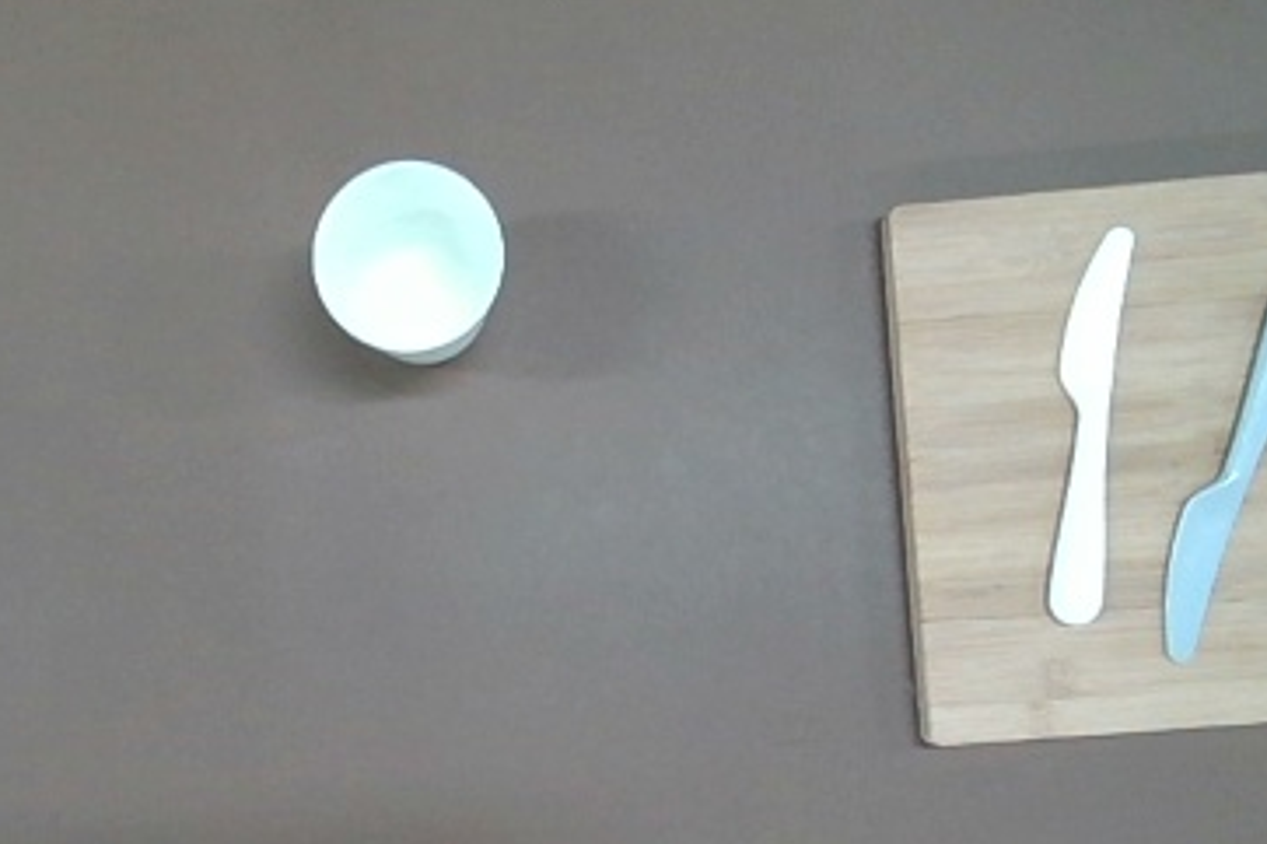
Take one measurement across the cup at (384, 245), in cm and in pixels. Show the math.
Real size ≈ 7.6 cm
Opposite edges: (322, 214), (491, 299)
Apparent size = sqrt((491 - 322)^2 + (299 - 214)^2) = 189 px
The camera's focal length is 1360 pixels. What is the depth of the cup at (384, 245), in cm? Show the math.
Depth = focal length * real size / apparent size = 1360 * 7.6 / 189 = 54.7 cm
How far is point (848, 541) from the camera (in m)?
0.61
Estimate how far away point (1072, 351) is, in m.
0.59
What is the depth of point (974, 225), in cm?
59.2
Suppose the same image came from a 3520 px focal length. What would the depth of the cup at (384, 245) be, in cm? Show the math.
Depth = focal length * real size / apparent size = 3520 * 7.6 / 189 = 141.5 cm
